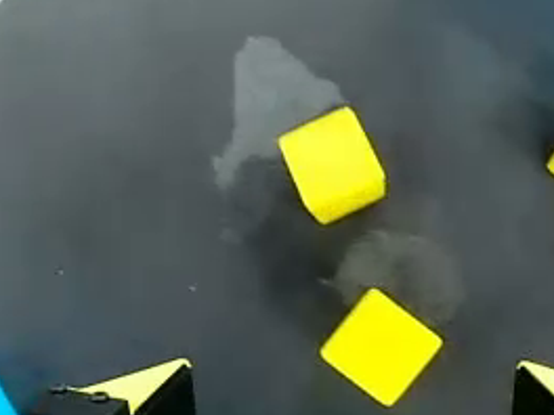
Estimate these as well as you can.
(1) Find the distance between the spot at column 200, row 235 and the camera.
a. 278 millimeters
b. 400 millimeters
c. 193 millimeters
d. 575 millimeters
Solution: c
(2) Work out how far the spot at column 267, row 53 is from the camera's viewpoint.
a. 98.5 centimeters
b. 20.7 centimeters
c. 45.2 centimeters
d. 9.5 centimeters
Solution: b
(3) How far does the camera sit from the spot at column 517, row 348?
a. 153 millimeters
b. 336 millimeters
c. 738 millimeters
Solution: a
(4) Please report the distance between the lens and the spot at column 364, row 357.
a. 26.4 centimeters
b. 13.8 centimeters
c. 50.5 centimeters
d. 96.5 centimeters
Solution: b
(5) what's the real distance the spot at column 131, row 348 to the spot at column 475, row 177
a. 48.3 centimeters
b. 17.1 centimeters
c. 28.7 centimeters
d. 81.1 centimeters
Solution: b
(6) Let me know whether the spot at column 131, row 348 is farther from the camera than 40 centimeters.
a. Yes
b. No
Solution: b
